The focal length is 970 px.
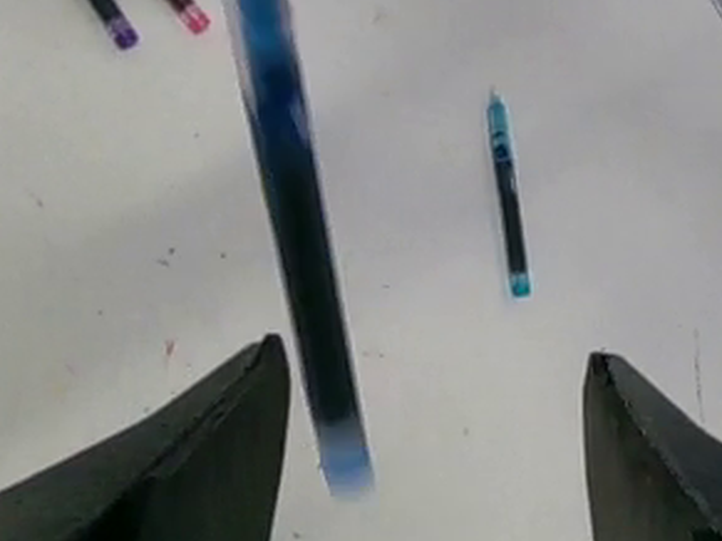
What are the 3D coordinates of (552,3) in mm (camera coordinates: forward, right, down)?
(597, 120, -167)

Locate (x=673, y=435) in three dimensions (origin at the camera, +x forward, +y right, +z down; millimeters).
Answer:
(105, 35, 18)

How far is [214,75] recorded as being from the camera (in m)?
0.456

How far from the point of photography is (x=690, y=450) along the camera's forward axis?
0.100 m

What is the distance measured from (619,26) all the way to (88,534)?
60.7cm

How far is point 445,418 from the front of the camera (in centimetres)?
46.8

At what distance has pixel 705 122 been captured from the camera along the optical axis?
65.0 cm

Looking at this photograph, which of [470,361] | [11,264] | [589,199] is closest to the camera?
[11,264]

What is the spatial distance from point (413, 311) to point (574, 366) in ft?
0.347

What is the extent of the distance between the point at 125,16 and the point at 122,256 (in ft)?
0.362

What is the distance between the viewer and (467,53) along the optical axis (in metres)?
0.545

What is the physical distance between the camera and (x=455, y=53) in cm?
54.1

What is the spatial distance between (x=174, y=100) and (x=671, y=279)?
31.7 centimetres

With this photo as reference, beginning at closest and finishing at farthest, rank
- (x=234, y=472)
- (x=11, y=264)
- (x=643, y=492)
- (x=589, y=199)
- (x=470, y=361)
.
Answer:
(x=643, y=492), (x=234, y=472), (x=11, y=264), (x=470, y=361), (x=589, y=199)

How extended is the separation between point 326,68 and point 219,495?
1.302 ft

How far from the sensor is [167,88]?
441 mm

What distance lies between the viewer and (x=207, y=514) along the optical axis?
109 millimetres

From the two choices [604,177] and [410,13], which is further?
[604,177]

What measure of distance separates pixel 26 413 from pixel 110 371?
35mm

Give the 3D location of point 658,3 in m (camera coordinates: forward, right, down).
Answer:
(0.660, 0.209, -0.187)

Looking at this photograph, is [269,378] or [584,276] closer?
[269,378]

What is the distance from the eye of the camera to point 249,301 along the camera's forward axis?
1.418 feet

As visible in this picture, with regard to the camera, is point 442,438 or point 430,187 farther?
point 430,187
